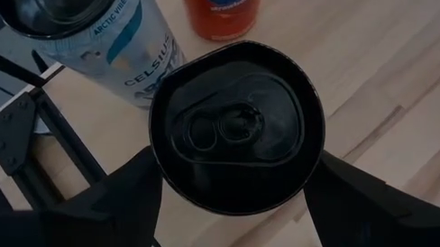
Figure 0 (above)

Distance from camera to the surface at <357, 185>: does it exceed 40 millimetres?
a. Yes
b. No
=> a
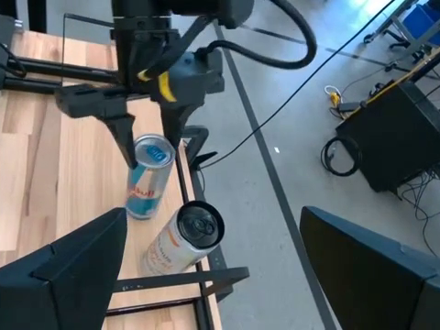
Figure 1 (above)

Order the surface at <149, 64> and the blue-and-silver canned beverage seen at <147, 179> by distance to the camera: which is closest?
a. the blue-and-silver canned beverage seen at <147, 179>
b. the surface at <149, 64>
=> b
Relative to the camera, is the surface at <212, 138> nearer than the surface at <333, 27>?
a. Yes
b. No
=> a
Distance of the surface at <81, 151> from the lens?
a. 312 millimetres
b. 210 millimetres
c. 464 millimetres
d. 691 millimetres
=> c
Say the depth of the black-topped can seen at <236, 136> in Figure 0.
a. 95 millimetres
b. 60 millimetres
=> a
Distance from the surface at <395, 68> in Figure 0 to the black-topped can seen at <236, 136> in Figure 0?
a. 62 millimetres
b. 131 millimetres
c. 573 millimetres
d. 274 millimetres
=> d
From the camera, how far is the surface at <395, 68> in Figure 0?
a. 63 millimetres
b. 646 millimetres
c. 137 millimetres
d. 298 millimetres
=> d
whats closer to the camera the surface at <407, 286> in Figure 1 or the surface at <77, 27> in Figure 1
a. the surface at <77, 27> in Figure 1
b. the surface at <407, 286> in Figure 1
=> b
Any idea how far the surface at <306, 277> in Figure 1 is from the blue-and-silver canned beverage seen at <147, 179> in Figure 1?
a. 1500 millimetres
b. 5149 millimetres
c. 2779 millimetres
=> a
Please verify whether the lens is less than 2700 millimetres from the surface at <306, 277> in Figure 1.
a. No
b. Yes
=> b
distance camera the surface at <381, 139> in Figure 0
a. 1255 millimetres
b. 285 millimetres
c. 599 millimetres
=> b
